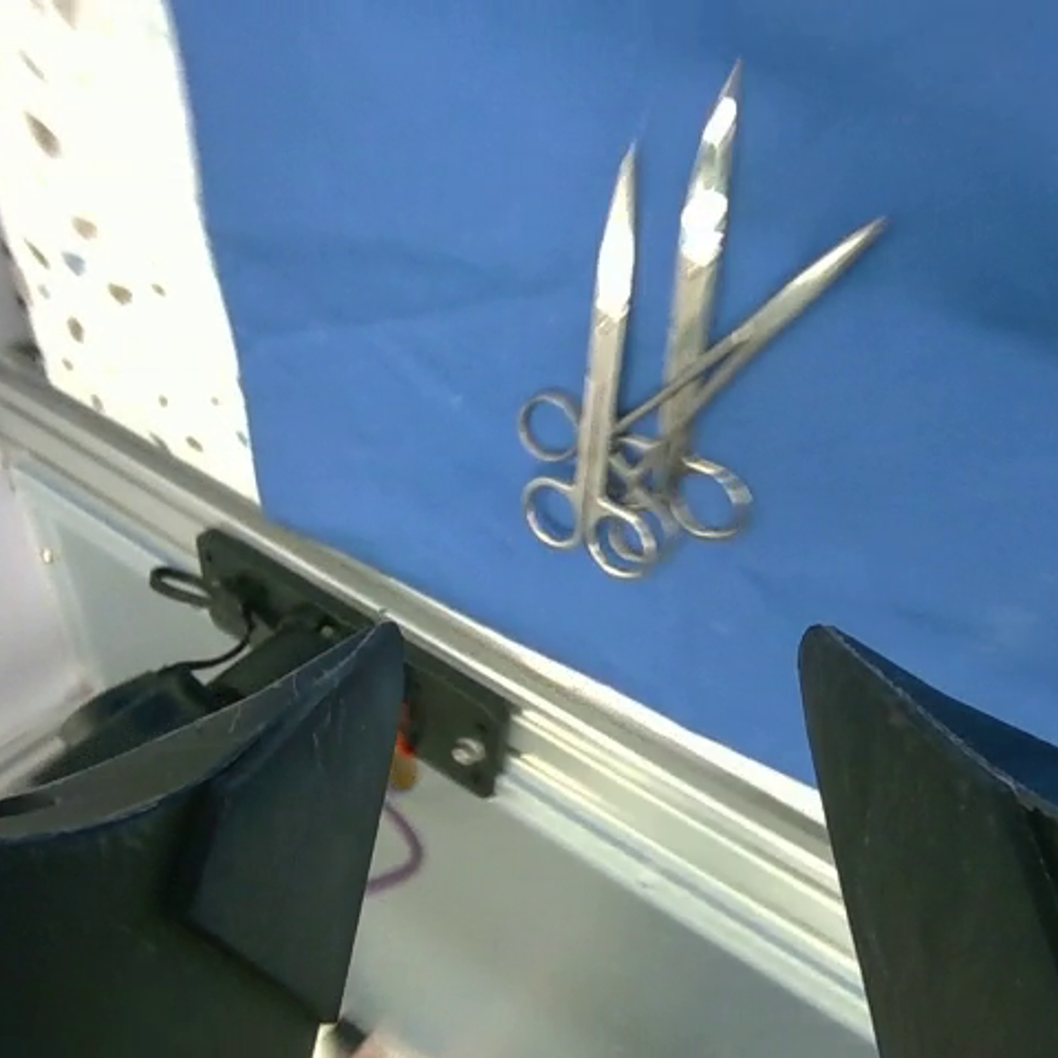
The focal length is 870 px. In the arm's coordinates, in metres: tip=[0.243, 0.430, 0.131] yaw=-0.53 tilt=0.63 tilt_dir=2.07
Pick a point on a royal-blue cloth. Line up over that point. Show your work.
Royal-blue cloth: pixel (1015, 452)
Going straight down, the gripper lands at: (839, 405)
Gap right in the image ≈ 0.045 m
Gap up in the image ≈ -0.002 m
Image right, in the arm's axes = (cos(yaw), sin(yaw)) = (cos(-0.53), sin(-0.53)) = (0.863, -0.506)
Image up, in the arm's axes = (-sin(yaw), cos(yaw)) = (0.506, 0.863)
Move = gap right × image right + gap up × image up = 0.045 × (0.863, -0.506) + (-0.002) × (0.506, 0.863) = (0.038, -0.024) m
Target = tip + move = (0.243, 0.430) + (0.038, -0.024) = (0.281, 0.406) m
Length of the move = √(0.038² + (-0.024)²) = 0.045 m
Lined up before moving (within 0.02 m)? 0.045 ≥ 0.02, so no
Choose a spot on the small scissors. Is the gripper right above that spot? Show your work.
Small scissors: pixel (598, 512)
Going straight down, the gripper lands at: (839, 405)
Gap right in the image ≈ -0.076 m
Gap up in the image ≈ -0.056 m
Image right, in the arm's axes = (cos(yaw), sin(yaw)) = (cos(-0.53), sin(-0.53)) = (0.863, -0.506)
Image up, in the arm's axes = (-sin(yaw), cos(yaw)) = (0.506, 0.863)
Move = gap right × image right + gap up × image up = -0.076 × (0.863, -0.506) + (-0.056) × (0.506, 0.863) = (-0.094, -0.010) m
Target = tip + move = (0.243, 0.430) + (-0.094, -0.010) = (0.149, 0.420) m
Length of the move = √((-0.094)² + (-0.010)²) = 0.095 m
Lined up (within 0.02 m)? 0.095 ≥ 0.02, so no
